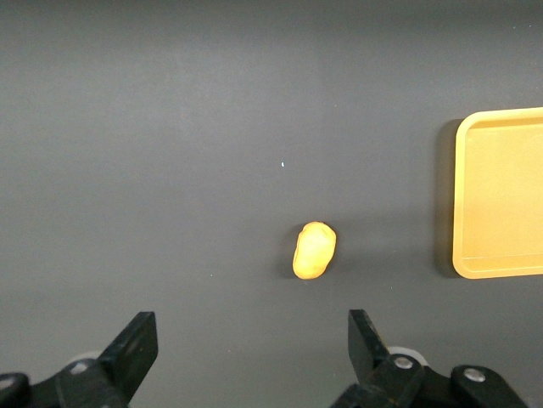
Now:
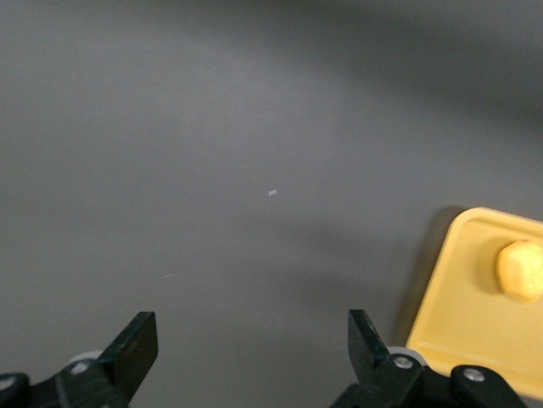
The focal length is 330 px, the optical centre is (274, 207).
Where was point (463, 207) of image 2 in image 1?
[461, 118]
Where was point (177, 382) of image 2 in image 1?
[252, 371]
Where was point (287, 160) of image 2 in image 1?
[286, 129]
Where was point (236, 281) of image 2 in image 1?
[276, 258]
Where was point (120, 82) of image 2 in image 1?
[112, 110]
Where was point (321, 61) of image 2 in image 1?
[287, 29]
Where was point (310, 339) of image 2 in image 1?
[361, 289]
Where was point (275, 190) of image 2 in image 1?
[283, 162]
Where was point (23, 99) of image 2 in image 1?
[29, 156]
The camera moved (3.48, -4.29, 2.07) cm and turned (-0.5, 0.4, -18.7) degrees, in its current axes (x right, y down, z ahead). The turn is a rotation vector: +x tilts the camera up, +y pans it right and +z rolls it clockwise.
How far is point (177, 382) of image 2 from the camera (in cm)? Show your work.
Match in image 1: (252, 371)
Lens distortion: small
With the camera's turn undone = (252, 371) rotated by (0.5, -0.4, 18.7) degrees = (199, 352)
Shift in y = 352 - 382 = -30 px
Pixels from centre = 352 - 207 = 145 px
Depth = (focal length * move down - pixels from centre * move ahead) / shift = (330 * (-4.29) - 145 * 2.07) / (-30) = (-1415.7 - 300.15) / (-30) = -1715.85 / (-30) = 57.2 cm
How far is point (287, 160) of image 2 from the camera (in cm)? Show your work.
Match in image 1: (286, 129)
Lens distortion: small
With the camera's turn undone = (286, 129) rotated by (0.5, -0.4, 18.7) degrees = (309, 134)
Shift in y = 134 - 160 = -26 px
Pixels from centre = 134 - 207 = -73 px
Depth = (focal length * move down - pixels from centre * move ahead) / shift = (330 * (-4.29) - (-73) * 2.07) / (-26) = (-1415.7 - (-151.11)) / (-26) = -1264.59 / (-26) = 48.6 cm
